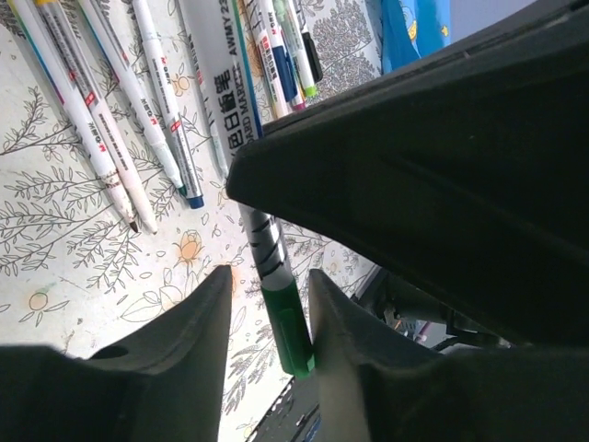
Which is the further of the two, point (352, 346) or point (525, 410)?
point (352, 346)

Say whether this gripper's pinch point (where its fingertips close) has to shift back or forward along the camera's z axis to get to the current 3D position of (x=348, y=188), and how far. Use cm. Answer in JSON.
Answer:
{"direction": "back", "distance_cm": 6.2}

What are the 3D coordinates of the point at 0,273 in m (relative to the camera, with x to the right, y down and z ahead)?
(-0.132, 0.024, 0.170)

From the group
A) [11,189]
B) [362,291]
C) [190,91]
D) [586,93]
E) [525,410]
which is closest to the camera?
[525,410]

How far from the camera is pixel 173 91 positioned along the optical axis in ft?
0.76

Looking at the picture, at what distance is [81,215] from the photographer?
0.20 metres

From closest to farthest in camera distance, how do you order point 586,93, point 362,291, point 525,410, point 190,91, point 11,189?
point 525,410, point 586,93, point 11,189, point 190,91, point 362,291

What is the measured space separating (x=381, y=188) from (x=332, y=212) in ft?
0.04

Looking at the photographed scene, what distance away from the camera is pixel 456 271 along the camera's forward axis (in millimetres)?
90

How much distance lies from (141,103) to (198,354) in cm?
17.1

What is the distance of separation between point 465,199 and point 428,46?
41.3 cm

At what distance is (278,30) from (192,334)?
0.888ft

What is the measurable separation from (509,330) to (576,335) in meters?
0.01

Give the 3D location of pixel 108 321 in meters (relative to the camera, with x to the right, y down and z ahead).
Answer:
(-0.101, 0.055, 0.208)

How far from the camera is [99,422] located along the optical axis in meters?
0.04

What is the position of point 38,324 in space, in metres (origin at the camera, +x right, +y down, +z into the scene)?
(-0.122, 0.049, 0.181)

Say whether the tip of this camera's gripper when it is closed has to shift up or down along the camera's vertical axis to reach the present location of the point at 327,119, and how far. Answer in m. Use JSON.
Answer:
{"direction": "up", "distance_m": 0.041}

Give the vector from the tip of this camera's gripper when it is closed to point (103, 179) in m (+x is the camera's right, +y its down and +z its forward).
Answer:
(-0.091, -0.042, 0.052)

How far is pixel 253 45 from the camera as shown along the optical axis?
294 millimetres

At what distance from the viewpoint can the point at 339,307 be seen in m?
0.10

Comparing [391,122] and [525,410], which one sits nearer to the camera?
[525,410]

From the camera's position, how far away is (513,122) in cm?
7.2

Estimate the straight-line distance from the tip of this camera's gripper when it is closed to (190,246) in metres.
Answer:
0.12

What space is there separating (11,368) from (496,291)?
0.09 metres

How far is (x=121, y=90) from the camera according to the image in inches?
8.41

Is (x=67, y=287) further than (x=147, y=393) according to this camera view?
Yes

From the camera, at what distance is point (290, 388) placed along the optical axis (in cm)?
32.9
